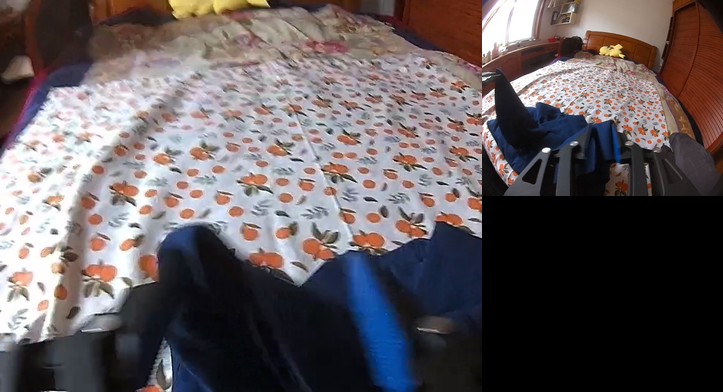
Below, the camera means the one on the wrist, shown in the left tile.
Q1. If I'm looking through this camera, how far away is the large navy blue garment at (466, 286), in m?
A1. It's 0.314 m away.

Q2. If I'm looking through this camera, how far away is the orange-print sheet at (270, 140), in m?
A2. It's 0.649 m away.

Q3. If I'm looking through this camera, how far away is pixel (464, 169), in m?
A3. It's 0.538 m away.

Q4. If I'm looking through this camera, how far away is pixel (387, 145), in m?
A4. It's 0.612 m away.

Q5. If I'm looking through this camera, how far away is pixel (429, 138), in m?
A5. It's 0.630 m away.

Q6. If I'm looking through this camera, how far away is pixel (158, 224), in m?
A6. It's 0.472 m away.

